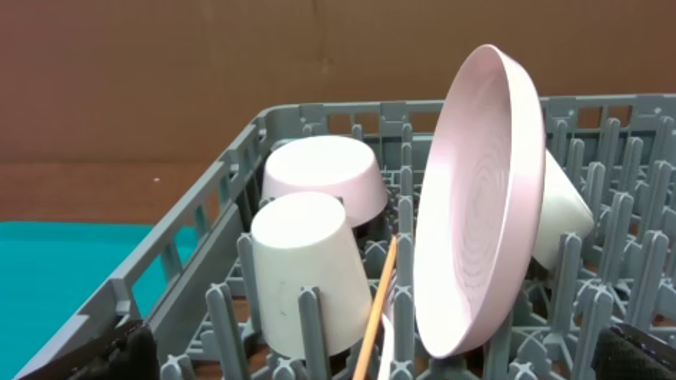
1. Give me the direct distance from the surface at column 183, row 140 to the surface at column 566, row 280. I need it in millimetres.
550 millimetres
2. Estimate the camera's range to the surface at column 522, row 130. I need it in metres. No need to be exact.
0.19 metres
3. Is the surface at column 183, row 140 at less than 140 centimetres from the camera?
yes
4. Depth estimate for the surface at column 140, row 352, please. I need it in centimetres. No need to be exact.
9 centimetres
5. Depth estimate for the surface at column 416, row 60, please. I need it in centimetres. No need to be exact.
56 centimetres
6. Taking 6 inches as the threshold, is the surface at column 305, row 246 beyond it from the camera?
yes
